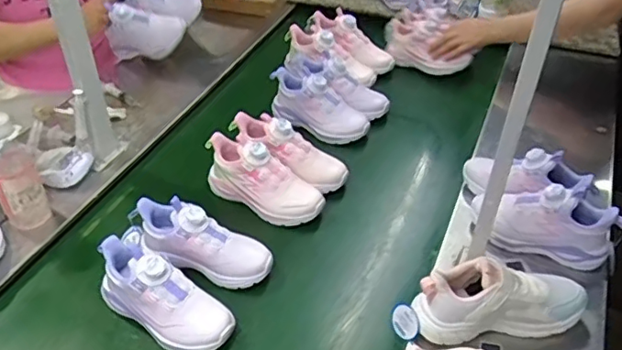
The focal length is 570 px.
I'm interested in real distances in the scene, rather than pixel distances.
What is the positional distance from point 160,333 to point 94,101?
17.06 inches

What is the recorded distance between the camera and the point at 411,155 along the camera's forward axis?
3.778 ft

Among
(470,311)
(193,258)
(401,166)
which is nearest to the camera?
(470,311)

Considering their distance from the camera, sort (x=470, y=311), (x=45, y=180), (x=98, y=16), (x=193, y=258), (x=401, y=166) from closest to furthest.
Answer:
1. (x=470, y=311)
2. (x=193, y=258)
3. (x=45, y=180)
4. (x=401, y=166)
5. (x=98, y=16)

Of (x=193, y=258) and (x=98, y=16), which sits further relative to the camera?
(x=98, y=16)

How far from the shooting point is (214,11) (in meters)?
1.638

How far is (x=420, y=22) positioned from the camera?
1.379 m

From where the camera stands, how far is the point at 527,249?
89.1 centimetres

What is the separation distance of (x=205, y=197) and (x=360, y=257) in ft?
0.981

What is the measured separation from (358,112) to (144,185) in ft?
1.472

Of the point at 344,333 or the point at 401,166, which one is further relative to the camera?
the point at 401,166

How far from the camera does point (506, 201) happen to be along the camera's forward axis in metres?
0.908

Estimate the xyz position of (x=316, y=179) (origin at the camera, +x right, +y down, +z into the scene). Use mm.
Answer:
(9, 7, 1034)

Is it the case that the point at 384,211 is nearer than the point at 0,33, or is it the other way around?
the point at 384,211

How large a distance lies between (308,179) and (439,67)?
1.701 feet

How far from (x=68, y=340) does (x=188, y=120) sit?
0.555m

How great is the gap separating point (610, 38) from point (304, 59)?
805 millimetres

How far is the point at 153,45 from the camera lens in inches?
48.43

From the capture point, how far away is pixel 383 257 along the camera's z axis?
0.937m

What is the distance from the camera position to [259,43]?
145.3cm

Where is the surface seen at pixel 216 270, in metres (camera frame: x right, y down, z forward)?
(-0.139, 0.142, 0.844)

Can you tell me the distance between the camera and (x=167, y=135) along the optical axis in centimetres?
119.4

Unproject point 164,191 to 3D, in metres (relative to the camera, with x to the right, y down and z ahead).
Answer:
(-0.267, 0.031, 1.040)
